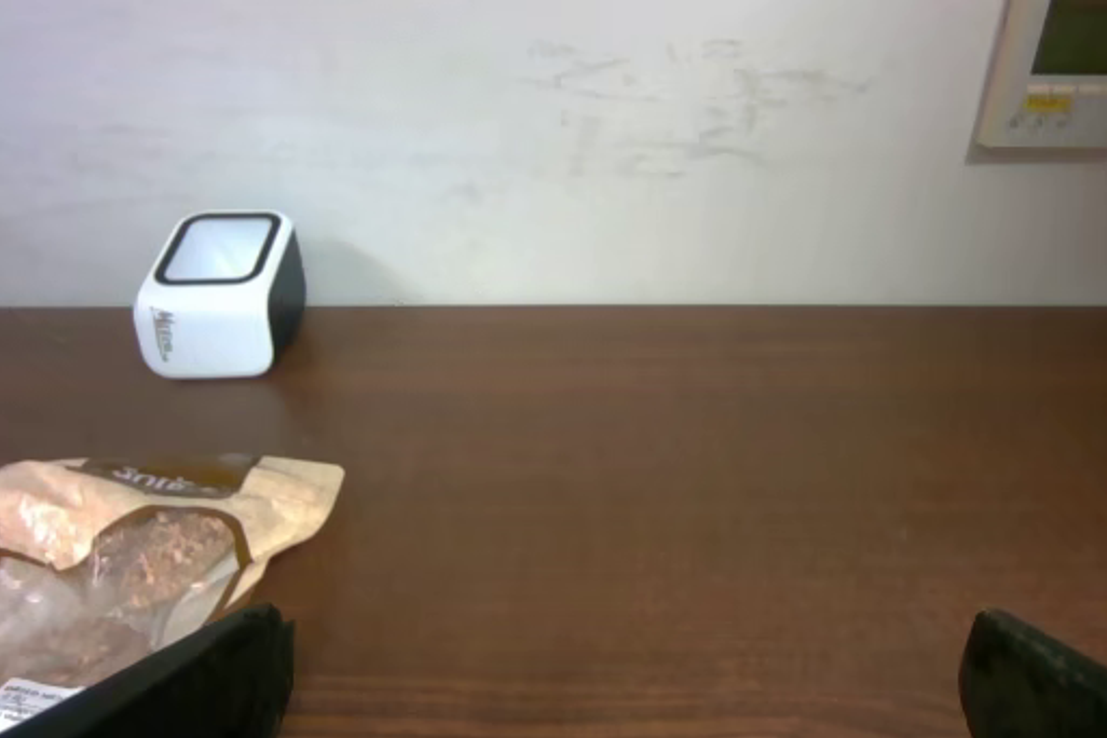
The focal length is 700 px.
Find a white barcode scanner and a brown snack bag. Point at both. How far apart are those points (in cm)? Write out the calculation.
White barcode scanner: at (221, 301), depth ≈ 48.1 cm
Brown snack bag: at (124, 547), depth ≈ 29.9 cm
Gap in the image plane ≈ 14.3 cm
Depth gap = 48.1 − 29.9 = 18.2 cm
Total distance = √(gap in the image plane² + depth gap²) = √(14.3² + 18.2²) = 23.1 cm
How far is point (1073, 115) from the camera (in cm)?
58.5
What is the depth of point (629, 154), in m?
0.583
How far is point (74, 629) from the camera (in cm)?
27.4
